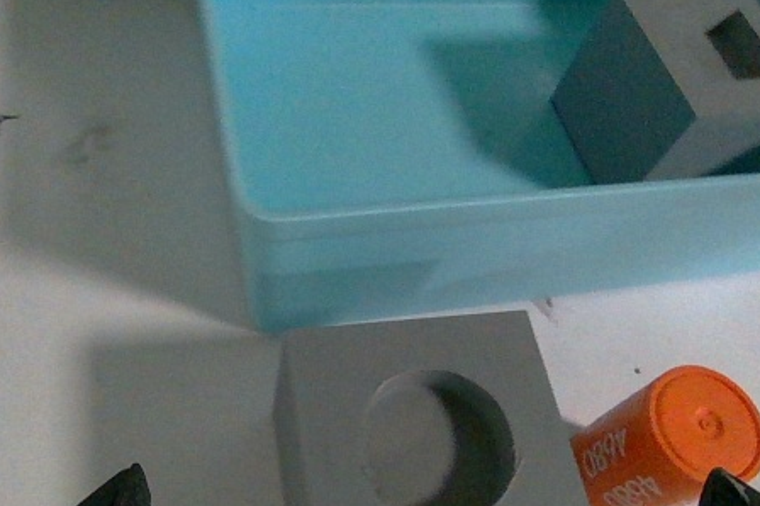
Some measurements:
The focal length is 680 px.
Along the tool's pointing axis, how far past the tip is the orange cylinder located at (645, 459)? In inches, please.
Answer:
about 4.1in
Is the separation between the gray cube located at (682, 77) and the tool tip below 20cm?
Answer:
no
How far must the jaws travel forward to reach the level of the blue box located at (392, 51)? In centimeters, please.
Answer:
about 36.1cm
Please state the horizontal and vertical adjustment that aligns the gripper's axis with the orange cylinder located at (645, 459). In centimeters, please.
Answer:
9.5cm to the right; 8.7cm down
